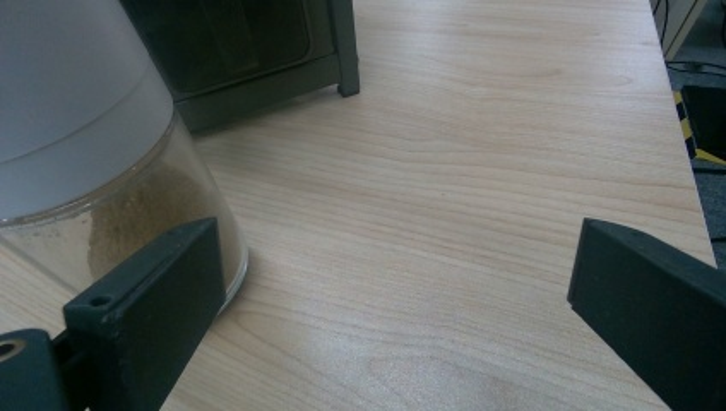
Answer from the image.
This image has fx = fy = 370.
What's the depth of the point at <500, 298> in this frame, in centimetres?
approx. 10.0 centimetres

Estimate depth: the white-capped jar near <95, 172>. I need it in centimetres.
approx. 5.8 centimetres

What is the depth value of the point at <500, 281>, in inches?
approx. 4.0 inches

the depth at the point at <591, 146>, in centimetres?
approx. 13.4 centimetres

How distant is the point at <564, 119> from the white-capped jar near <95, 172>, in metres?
approx. 0.153 metres

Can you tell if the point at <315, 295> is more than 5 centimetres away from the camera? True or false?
true

